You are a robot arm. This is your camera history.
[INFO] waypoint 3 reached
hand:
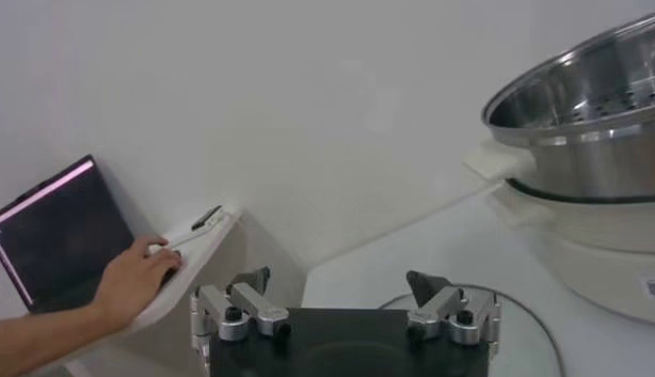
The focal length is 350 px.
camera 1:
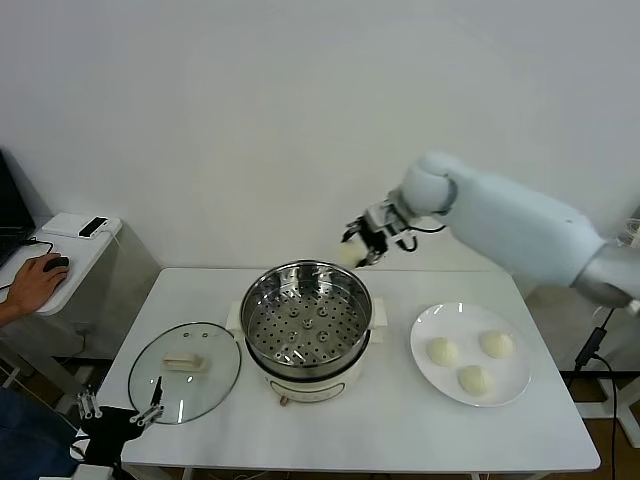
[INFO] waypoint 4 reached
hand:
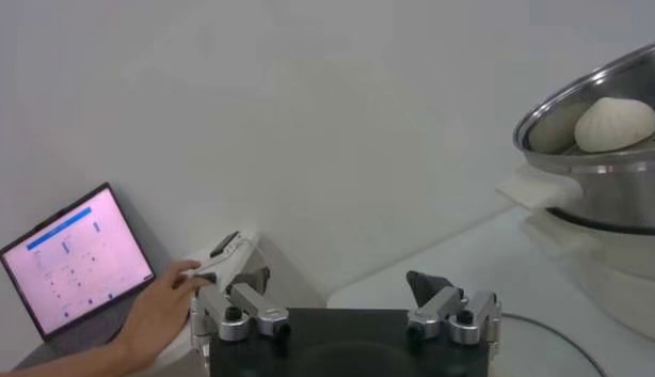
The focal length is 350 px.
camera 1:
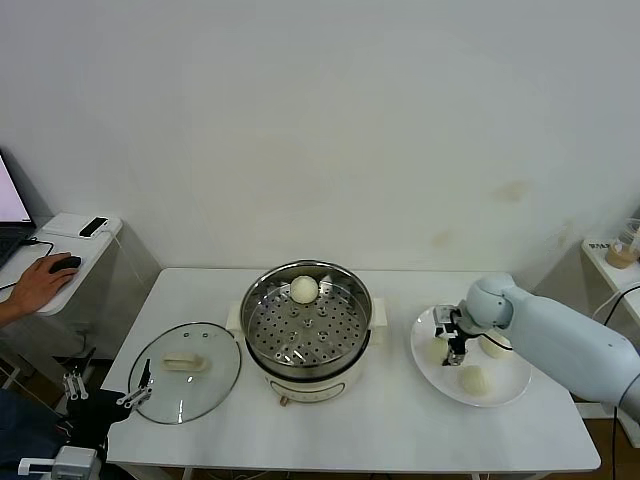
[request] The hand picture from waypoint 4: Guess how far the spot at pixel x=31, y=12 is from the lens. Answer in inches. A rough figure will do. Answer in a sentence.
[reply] I'd say 27 inches.
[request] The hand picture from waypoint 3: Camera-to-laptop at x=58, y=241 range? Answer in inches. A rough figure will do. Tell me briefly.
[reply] Close to 32 inches.
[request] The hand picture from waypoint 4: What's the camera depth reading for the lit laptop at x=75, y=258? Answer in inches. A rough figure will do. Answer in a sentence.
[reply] It's about 31 inches away.
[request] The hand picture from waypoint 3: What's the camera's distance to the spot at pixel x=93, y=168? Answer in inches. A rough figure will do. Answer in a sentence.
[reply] It's 30 inches away.
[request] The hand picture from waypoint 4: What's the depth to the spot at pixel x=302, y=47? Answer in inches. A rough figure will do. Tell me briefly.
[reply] Around 25 inches.
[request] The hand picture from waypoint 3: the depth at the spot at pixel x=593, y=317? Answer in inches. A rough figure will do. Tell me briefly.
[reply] Roughly 14 inches.
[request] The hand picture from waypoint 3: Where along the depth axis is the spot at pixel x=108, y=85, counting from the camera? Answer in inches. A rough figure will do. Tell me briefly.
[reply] Maybe 28 inches.
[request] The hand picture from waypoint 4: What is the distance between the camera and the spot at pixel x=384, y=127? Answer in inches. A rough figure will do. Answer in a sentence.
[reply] It's about 26 inches away.
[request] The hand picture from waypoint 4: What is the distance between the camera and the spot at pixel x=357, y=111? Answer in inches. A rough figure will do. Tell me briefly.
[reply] 26 inches, roughly.
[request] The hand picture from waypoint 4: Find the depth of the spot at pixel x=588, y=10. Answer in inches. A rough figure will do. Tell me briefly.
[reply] Depth: 23 inches.
